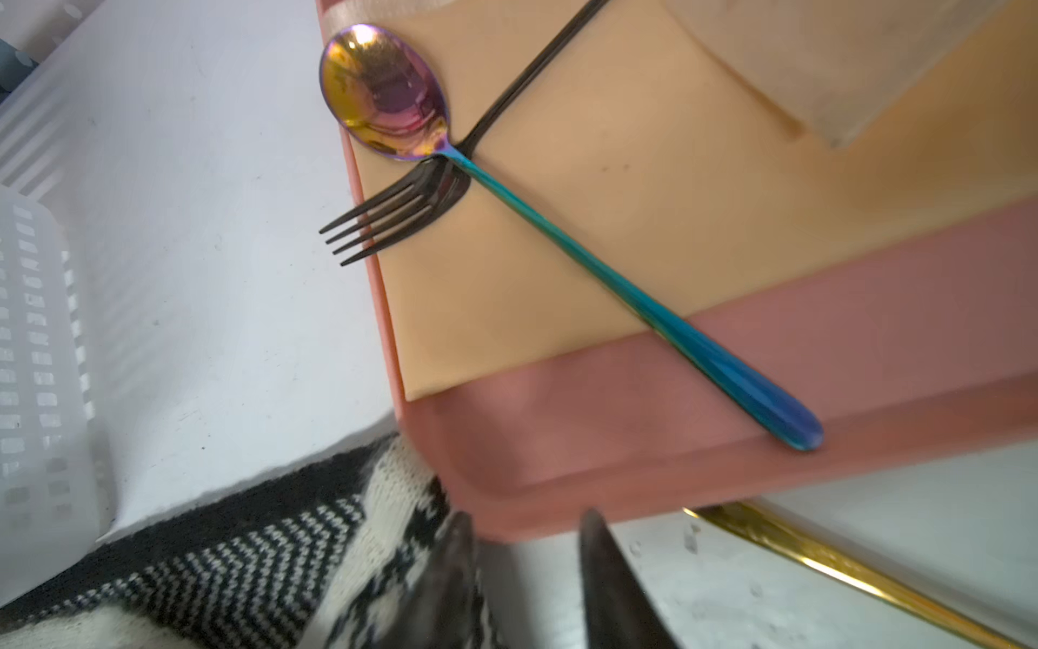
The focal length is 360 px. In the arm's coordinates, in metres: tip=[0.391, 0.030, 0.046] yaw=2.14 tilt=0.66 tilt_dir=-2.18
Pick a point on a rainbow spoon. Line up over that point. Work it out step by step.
Rainbow spoon: pixel (387, 95)
Going straight down, the gripper lands at: (546, 494)
Offset right in the image ≈ -0.058 m
Offset up in the image ≈ 0.136 m
Image right, in the arm's axes = (cos(yaw), sin(yaw)) = (cos(2.14), sin(2.14)) = (-0.539, 0.842)
Image up, in the arm's axes = (-sin(yaw), cos(yaw)) = (-0.842, -0.539)
Move = offset right · image right + offset up · image up = -0.058 · (-0.539, 0.842) + 0.136 · (-0.842, -0.539) = (-0.083, -0.122) m
Target = tip + move = (0.391, 0.030) + (-0.083, -0.122) = (0.308, -0.092) m
Length of the move = √((-0.083)² + (-0.122)²) = 0.148 m
Lined up already (within 0.02 m)? 0.148 ≥ 0.02, so no
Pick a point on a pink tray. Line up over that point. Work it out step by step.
Pink tray: pixel (618, 467)
Going straight down, the gripper lands at: (546, 494)
Offset right in the image ≈ 0.024 m
Offset up in the image ≈ 0.010 m
Image right, in the arm's axes = (cos(yaw), sin(yaw)) = (cos(2.14), sin(2.14)) = (-0.539, 0.842)
Image up, in the arm's axes = (-sin(yaw), cos(yaw)) = (-0.842, -0.539)
Move = offset right · image right + offset up · image up = 0.024 · (-0.539, 0.842) + 0.010 · (-0.842, -0.539) = (-0.021, 0.015) m
Target = tip + move = (0.391, 0.030) + (-0.021, 0.015) = (0.370, 0.045) m
Length of the move = √((-0.021)² + 0.015²) = 0.026 m
Lined up already (within 0.02 m)? 0.026 ≥ 0.02, so no
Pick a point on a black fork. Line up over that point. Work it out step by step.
Black fork: pixel (393, 214)
Going straight down, the gripper lands at: (546, 494)
Offset right in the image ≈ -0.061 m
Offset up in the image ≈ 0.096 m
Image right, in the arm's axes = (cos(yaw), sin(yaw)) = (cos(2.14), sin(2.14)) = (-0.539, 0.842)
Image up, in the arm's axes = (-sin(yaw), cos(yaw)) = (-0.842, -0.539)
Move = offset right · image right + offset up · image up = -0.061 · (-0.539, 0.842) + 0.096 · (-0.842, -0.539) = (-0.048, -0.103) m
Target = tip + move = (0.391, 0.030) + (-0.048, -0.103) = (0.343, -0.073) m
Length of the move = √((-0.048)² + (-0.103)²) = 0.114 m
Lined up already (within 0.02 m)? 0.114 ≥ 0.02, so no
